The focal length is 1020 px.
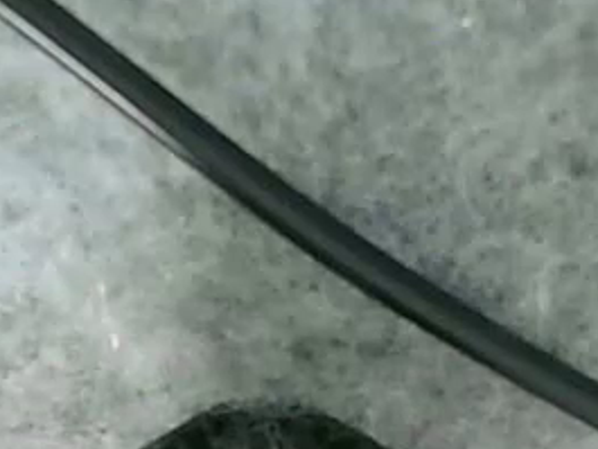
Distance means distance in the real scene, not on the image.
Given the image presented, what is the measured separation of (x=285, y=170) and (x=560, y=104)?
3.5 cm

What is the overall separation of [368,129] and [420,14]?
15 millimetres

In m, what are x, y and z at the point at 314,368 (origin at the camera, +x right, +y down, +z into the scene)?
(0.002, 0.020, 0.140)

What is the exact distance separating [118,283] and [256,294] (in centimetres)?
1.9

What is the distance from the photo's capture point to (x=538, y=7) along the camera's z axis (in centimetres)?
11.8

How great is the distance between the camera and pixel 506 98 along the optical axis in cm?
12.3

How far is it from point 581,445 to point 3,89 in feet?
0.299

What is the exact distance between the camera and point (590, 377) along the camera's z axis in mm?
135

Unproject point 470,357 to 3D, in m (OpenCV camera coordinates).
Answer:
(0.022, 0.017, 0.133)

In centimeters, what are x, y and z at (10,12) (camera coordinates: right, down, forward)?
(-3.4, -2.5, 12.1)

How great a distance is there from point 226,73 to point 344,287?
3.1 cm

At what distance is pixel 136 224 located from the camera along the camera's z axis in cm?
13.3

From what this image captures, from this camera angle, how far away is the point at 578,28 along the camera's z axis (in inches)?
4.66

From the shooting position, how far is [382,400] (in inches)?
5.53

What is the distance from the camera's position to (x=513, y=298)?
0.134 metres

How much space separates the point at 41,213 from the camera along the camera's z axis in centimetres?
13.4

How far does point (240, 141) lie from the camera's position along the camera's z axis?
0.128 m

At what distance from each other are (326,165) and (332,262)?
0.040ft
